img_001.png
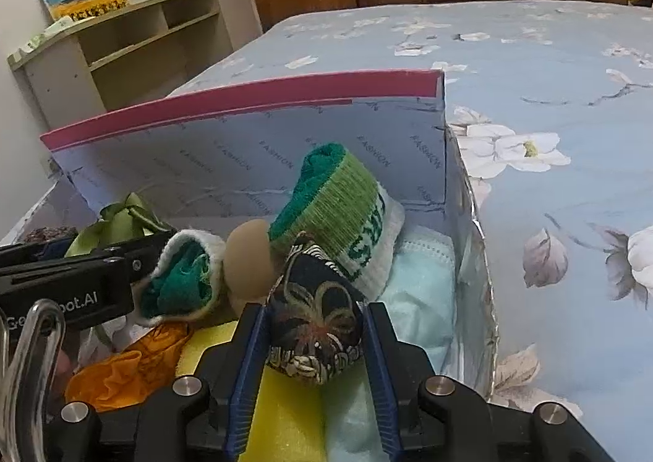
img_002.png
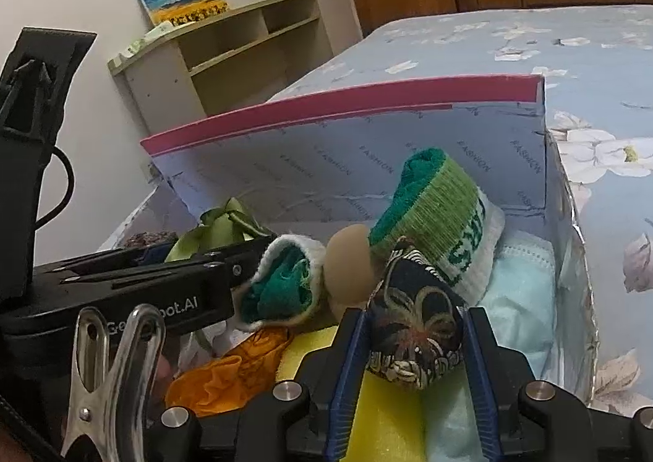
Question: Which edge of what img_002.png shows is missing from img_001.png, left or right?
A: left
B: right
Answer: A

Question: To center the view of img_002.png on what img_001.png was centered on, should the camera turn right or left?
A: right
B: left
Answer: A

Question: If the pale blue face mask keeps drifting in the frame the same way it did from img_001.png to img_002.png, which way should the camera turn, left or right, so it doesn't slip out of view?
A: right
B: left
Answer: A

